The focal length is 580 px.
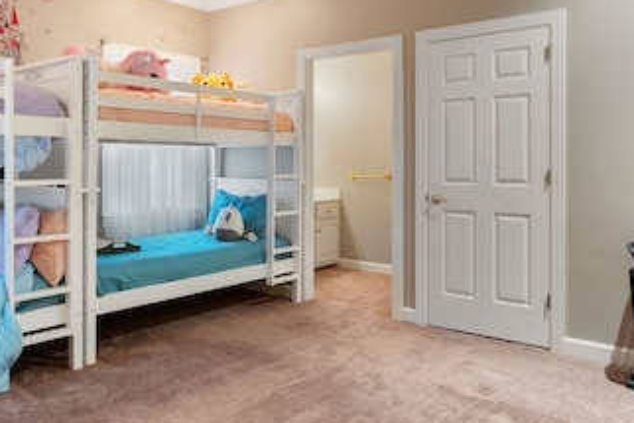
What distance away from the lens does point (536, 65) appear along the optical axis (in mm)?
3569

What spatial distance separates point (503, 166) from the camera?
12.3ft

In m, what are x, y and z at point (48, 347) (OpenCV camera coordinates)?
(-1.63, 0.81, 3.47)

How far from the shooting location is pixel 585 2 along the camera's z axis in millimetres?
3396

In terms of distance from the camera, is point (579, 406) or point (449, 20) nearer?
point (579, 406)

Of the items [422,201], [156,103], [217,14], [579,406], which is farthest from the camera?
[217,14]

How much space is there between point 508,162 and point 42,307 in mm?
2851

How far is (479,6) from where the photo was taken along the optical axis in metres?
3.75

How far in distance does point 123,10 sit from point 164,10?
0.43 meters

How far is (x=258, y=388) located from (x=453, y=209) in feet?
5.94

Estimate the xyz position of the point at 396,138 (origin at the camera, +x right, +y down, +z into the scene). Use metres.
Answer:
(0.55, -0.53, 4.14)

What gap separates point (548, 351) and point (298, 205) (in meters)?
2.00

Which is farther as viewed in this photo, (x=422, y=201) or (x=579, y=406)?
(x=422, y=201)

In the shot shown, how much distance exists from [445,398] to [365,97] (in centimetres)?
389

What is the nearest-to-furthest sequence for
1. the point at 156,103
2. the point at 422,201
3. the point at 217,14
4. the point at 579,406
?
the point at 579,406
the point at 156,103
the point at 422,201
the point at 217,14

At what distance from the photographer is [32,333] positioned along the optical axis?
116 inches

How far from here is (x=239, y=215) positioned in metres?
4.51

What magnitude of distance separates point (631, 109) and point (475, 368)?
1.67 metres

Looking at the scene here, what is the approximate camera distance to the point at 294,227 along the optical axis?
4673mm

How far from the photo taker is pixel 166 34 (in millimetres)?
4829

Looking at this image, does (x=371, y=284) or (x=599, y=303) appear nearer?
(x=599, y=303)

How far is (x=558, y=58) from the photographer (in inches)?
137

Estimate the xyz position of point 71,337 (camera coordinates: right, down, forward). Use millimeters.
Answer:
(-1321, 669, 3094)
